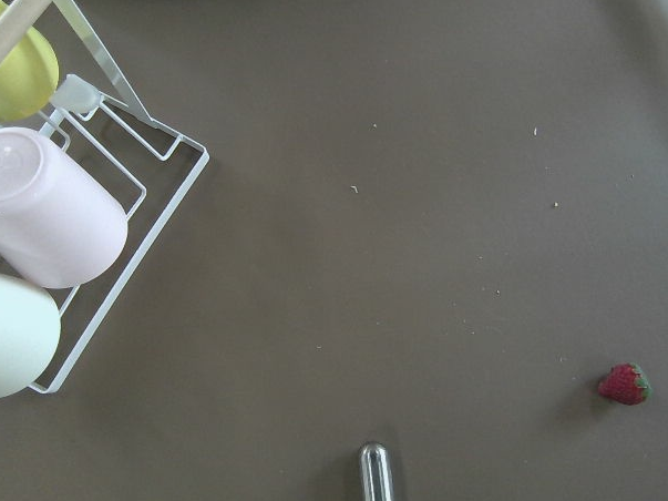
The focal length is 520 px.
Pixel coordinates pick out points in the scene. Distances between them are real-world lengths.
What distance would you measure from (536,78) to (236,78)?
0.28 meters

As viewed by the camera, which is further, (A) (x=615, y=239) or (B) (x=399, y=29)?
(B) (x=399, y=29)

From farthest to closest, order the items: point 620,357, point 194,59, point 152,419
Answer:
1. point 194,59
2. point 620,357
3. point 152,419

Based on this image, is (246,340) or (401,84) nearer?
(246,340)

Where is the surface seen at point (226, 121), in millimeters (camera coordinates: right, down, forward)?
(-95, -115, 459)

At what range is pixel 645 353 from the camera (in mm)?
423

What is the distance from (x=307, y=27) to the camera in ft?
1.59

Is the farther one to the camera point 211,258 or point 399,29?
point 399,29

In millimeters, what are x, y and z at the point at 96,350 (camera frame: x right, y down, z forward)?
(-186, 79, 406)

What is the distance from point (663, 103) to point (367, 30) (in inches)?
11.36

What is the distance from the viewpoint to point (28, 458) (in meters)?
0.39

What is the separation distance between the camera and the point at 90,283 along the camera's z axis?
0.42 meters

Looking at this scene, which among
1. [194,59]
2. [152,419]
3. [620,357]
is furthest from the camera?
[194,59]

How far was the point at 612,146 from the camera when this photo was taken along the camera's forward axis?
468 millimetres

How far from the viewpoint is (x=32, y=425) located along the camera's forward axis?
1.283 feet

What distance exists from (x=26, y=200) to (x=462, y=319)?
319 millimetres

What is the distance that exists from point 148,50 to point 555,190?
389mm

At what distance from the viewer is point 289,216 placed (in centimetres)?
43.9

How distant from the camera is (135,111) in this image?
433 mm

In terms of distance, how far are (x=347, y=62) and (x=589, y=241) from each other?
10.63 inches

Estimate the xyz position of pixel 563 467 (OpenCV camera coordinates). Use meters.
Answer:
(0.178, 0.169, 0.398)

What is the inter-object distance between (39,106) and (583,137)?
1.477 feet

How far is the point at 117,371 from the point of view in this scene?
1.323 feet
